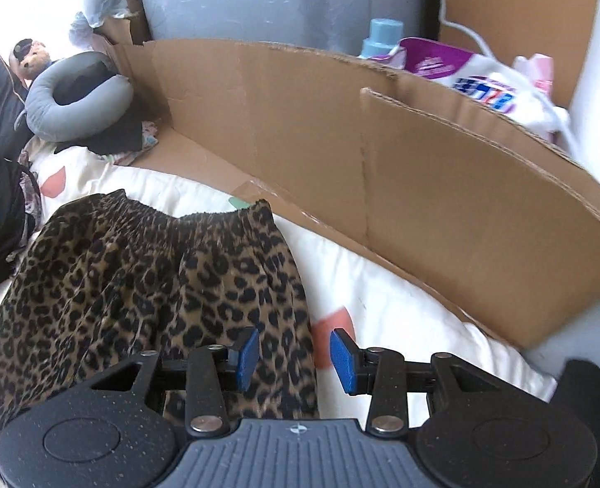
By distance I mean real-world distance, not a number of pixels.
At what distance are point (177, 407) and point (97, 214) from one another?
311 mm

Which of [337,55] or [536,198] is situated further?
[337,55]

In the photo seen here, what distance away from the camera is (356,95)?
24.2 centimetres

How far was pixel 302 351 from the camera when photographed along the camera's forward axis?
26.3 cm

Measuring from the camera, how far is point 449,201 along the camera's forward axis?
8.24 inches

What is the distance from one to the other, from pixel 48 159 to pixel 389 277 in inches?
26.25

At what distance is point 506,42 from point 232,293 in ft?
1.73

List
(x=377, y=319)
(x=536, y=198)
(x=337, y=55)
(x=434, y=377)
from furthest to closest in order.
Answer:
(x=377, y=319) > (x=337, y=55) > (x=536, y=198) > (x=434, y=377)

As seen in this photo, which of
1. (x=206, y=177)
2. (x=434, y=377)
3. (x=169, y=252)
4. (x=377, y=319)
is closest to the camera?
(x=434, y=377)

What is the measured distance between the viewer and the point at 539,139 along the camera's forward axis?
15.8 cm

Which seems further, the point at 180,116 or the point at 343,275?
the point at 180,116

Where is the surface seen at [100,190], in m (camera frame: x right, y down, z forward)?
(-0.350, -0.099, 0.454)

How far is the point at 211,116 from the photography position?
0.46 metres

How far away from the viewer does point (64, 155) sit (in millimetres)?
457

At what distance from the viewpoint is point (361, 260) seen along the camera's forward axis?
33.5 centimetres

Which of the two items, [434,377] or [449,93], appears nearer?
[434,377]

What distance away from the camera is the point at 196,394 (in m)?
0.06

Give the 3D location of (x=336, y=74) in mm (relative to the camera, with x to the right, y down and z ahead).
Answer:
(32, -153, 246)

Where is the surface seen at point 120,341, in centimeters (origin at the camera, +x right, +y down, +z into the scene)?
(-18.6, 9.8, 26.7)

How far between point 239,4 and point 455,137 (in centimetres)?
33.6

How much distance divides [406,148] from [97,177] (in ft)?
1.72

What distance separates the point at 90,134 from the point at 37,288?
1.130 ft

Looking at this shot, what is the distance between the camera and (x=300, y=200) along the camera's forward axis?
1.344ft
